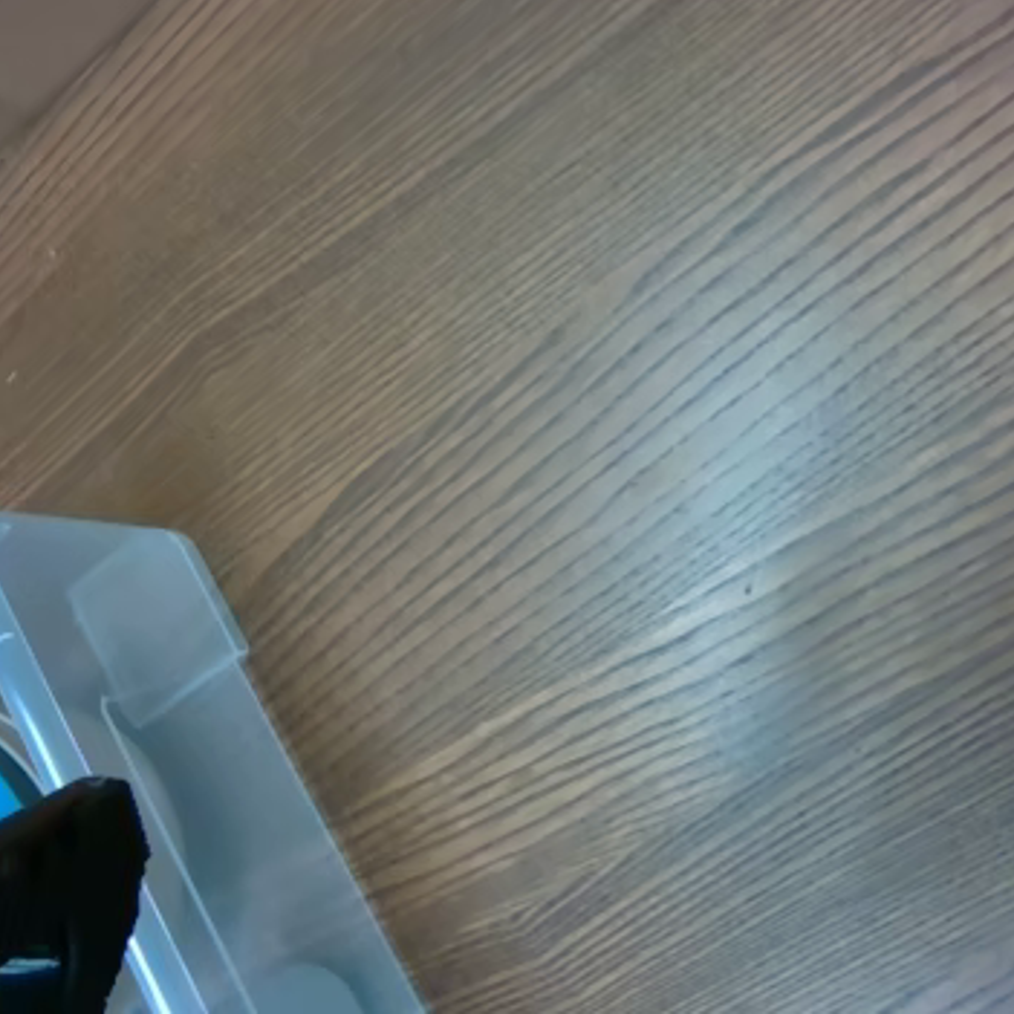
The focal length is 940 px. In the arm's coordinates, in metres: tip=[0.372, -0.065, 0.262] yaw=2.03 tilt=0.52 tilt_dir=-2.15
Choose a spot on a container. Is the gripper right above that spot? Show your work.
Container: pixel (50, 582)
Spot straight below the gripper: (777, 591)
Offset right in the image ~ -0.267 m
Offset up in the image ~ 0.001 m
Image right, in the arm's axes = (cos(yaw), sin(yaw)) = (cos(2.03), sin(2.03)) = (-0.443, 0.896)
Image up, in the arm's axes = (-sin(yaw), cos(yaw)) = (-0.896, -0.443)
Move = offset right * image right + offset up * image up = -0.267 * (-0.443, 0.896) + 0.001 * (-0.896, -0.443) = (0.117, -0.240) m
Goal = tip + move = (0.372, -0.065) + (0.117, -0.240) = (0.489, -0.305) m
Length of the move = sqrt(0.117**2 + (-0.240)**2) = 0.267 m
Lined up (within 0.02 m)? 0.267 >= 0.02, so no
